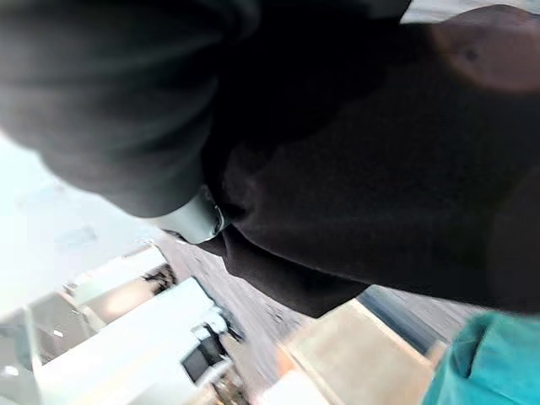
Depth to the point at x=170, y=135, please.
about 2.7 in
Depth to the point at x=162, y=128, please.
about 2.6 in
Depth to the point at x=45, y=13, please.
about 1.5 in
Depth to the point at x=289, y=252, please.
about 3.5 in
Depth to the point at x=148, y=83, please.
about 2.2 in
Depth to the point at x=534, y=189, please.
about 3.4 in
